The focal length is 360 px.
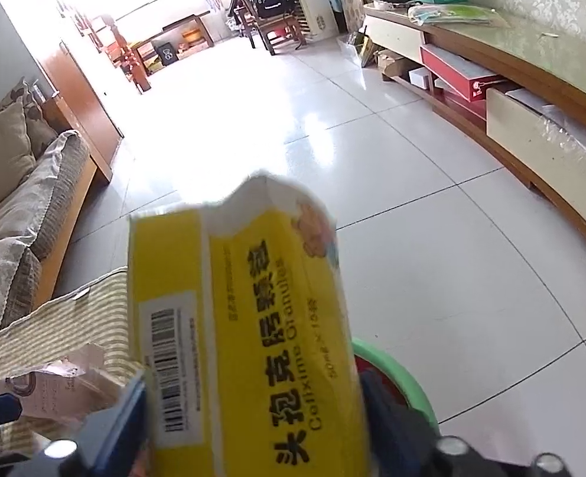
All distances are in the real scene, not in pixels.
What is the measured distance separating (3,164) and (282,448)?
172.8 centimetres

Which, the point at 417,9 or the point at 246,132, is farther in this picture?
the point at 246,132

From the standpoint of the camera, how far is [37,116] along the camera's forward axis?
1.377 m

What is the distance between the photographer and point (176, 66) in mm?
3655

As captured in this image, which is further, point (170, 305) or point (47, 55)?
point (47, 55)

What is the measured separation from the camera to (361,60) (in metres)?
1.905

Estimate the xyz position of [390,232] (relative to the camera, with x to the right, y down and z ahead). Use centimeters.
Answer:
(26.5, -1.9, 96.9)

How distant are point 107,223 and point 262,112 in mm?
954

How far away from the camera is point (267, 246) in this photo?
10.4 centimetres

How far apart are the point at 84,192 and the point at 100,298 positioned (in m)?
1.357

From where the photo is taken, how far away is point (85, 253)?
1.367m

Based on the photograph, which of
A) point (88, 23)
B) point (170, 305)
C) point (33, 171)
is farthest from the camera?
point (88, 23)

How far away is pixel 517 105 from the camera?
0.800 metres

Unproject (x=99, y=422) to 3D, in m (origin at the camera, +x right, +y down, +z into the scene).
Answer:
(-0.050, 0.047, 0.075)

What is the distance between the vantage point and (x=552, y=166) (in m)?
0.762

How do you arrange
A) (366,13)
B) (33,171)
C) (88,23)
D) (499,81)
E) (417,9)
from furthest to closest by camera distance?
(88,23), (366,13), (33,171), (417,9), (499,81)

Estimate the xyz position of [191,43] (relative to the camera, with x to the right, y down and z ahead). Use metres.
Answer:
(-1.173, -2.433, 3.898)

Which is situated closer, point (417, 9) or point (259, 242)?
point (259, 242)

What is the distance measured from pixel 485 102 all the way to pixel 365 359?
0.996 m

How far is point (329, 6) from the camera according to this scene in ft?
8.175

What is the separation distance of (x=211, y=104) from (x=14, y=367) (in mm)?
2102

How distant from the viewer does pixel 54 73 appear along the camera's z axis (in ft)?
5.118

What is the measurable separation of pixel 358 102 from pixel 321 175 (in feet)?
1.917
